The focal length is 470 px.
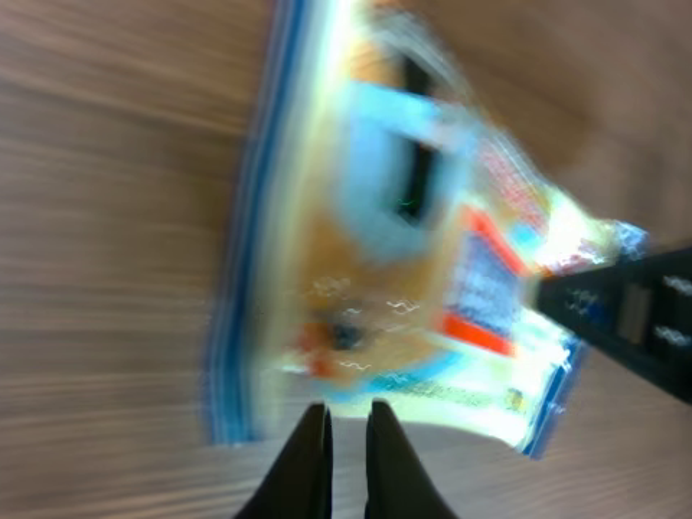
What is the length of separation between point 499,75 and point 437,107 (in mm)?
43

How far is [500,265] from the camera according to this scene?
0.712ft

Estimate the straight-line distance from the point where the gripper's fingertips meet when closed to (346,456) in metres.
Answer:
0.124

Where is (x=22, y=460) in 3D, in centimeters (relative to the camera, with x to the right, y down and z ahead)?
(-9.6, 6.0, 13.8)

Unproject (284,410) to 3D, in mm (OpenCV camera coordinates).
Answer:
(-23, 58, 179)

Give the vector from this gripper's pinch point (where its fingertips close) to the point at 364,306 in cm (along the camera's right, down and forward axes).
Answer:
(0.6, -1.7, 7.5)

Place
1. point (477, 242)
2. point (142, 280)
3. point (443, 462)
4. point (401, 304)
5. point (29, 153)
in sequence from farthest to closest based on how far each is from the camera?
point (443, 462), point (477, 242), point (401, 304), point (142, 280), point (29, 153)

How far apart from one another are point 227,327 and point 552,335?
0.185 metres

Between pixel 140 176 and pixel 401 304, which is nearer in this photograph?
pixel 140 176

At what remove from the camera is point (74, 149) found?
0.127 metres

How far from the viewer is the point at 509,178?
0.699 ft

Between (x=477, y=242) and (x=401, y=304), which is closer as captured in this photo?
(x=401, y=304)

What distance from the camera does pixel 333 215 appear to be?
160 millimetres

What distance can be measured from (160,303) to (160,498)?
0.072 meters

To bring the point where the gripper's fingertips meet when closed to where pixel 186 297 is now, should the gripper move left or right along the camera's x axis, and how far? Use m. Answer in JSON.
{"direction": "left", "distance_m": 0.052}

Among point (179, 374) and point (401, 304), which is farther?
point (401, 304)

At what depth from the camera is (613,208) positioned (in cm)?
27.3

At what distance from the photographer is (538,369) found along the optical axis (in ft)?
0.851

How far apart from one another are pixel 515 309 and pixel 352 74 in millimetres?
140

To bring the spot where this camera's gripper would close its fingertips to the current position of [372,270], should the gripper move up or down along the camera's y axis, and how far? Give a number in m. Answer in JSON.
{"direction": "up", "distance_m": 0.030}

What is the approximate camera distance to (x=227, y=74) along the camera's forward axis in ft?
0.469

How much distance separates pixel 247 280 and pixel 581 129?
190mm

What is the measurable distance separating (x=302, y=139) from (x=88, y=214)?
0.218ft

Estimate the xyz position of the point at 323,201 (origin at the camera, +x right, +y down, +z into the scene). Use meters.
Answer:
(-0.007, -0.020, 0.158)

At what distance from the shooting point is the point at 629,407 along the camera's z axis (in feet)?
1.142

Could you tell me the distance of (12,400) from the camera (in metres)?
0.133

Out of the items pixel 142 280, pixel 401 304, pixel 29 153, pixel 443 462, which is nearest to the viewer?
pixel 29 153
